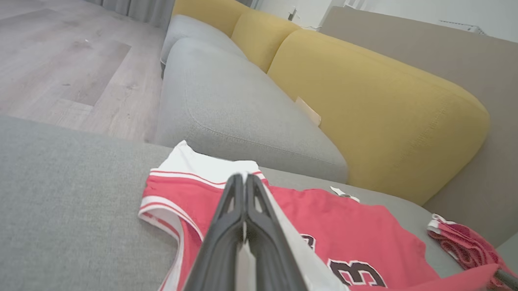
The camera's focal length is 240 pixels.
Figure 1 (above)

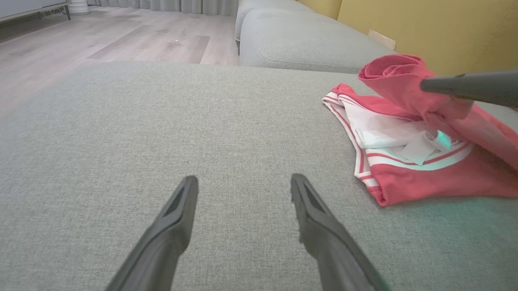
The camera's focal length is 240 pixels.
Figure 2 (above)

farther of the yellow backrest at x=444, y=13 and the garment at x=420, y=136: the yellow backrest
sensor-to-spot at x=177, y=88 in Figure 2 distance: 0.352 metres
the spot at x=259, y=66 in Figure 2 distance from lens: 0.741 metres
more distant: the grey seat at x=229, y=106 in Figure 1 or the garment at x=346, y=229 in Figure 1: the grey seat
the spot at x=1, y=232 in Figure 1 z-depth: 0.150 metres
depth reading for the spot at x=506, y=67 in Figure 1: 0.802 metres
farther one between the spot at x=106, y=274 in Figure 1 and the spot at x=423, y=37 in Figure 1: the spot at x=423, y=37 in Figure 1
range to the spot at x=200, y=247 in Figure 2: 0.172 metres
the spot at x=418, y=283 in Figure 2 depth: 0.179 metres
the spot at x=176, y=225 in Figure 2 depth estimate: 0.075 metres
